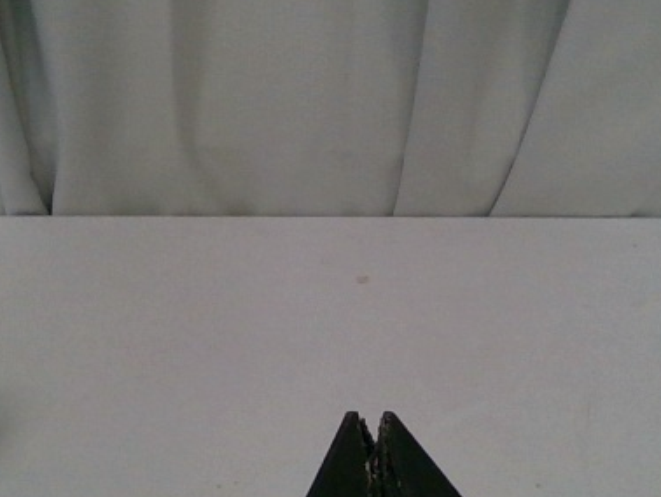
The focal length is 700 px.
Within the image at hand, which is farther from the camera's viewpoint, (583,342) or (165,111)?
(165,111)

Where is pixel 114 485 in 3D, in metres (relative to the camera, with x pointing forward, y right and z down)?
(0.322, -0.103, 0.113)

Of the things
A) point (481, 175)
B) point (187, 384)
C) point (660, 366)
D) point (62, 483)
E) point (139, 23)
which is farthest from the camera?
point (481, 175)

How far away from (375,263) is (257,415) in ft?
0.576

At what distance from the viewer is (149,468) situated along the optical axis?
0.333 metres

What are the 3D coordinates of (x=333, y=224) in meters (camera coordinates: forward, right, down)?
(0.559, 0.002, -0.019)

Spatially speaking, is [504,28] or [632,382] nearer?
[632,382]

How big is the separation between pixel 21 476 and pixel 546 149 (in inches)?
16.20

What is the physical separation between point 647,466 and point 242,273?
0.279 m

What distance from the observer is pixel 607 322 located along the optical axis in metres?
0.457

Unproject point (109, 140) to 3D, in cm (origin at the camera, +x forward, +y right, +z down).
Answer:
(51.8, -16.6, -8.1)

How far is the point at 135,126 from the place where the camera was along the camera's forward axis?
0.511 meters

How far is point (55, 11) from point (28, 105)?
0.080 m

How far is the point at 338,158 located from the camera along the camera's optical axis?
53.5 cm

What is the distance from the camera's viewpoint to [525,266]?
20.11 inches

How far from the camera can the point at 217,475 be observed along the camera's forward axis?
1.085 feet

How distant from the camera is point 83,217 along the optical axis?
56.1 centimetres

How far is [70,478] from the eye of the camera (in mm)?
324

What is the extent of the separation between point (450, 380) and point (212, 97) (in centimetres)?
26.1

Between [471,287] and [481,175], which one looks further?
[481,175]

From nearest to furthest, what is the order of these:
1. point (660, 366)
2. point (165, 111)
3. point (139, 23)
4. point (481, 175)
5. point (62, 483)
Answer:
point (62, 483)
point (660, 366)
point (139, 23)
point (165, 111)
point (481, 175)

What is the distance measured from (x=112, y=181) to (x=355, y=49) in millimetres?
214

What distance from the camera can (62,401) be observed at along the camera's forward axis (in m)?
0.372
